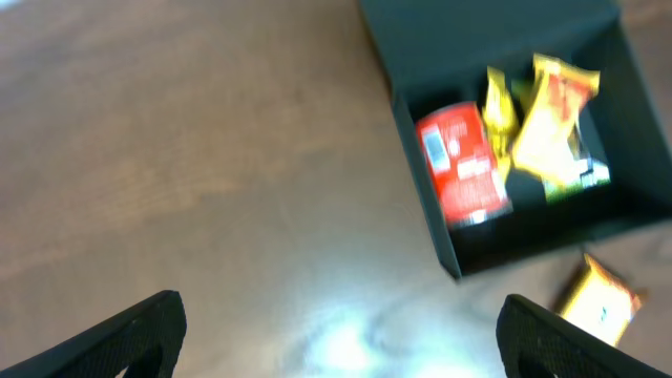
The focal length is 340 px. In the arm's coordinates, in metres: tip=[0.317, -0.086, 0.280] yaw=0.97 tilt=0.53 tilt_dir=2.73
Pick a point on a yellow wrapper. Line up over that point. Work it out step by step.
Yellow wrapper: pixel (565, 84)
Where the gripper would land: (367, 235)
Offset right in the image ≈ 0.185 m
Offset up in the image ≈ 0.146 m
Image right, in the arm's axes = (cos(yaw), sin(yaw)) = (cos(0.97), sin(0.97)) = (0.565, 0.825)
Image up, in the arm's axes = (-sin(yaw), cos(yaw)) = (-0.825, 0.565)
Move = offset right * image right + offset up * image up = 0.185 * (0.565, 0.825) + 0.146 * (-0.825, 0.565) = (-0.016, 0.235) m
New position = tip + move = (0.317, -0.086) + (-0.016, 0.235) = (0.301, 0.149) m
Distance to move = sqrt((-0.016)^2 + 0.235^2) = 0.236 m
Already lined up (within 0.02 m)? 0.236 >= 0.02, so no
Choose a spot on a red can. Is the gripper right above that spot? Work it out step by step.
Red can: pixel (469, 189)
Where the gripper would land: (367, 235)
Offset right in the image ≈ 0.093 m
Offset up in the image ≈ 0.047 m
Image right, in the arm's axes = (cos(yaw), sin(yaw)) = (cos(0.97), sin(0.97)) = (0.565, 0.825)
Image up, in the arm's axes = (-sin(yaw), cos(yaw)) = (-0.825, 0.565)
Move = offset right * image right + offset up * image up = 0.093 * (0.565, 0.825) + 0.047 * (-0.825, 0.565) = (0.014, 0.103) m
New position = tip + move = (0.317, -0.086) + (0.014, 0.103) = (0.331, 0.017) m
Distance to move = sqrt(0.014^2 + 0.103^2) = 0.104 m
Lined up (within 0.02 m)? 0.104 >= 0.02, so no
